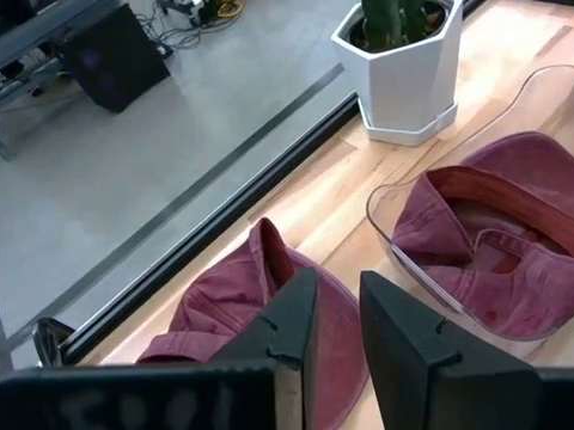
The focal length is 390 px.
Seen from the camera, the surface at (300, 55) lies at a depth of 241.7 cm.
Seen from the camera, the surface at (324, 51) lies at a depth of 236.7 cm.
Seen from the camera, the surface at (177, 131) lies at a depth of 230.7 cm.
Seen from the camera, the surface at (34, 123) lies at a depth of 289.5 cm.
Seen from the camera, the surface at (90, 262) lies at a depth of 186.2 cm.
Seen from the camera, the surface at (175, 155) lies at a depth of 217.5 cm.
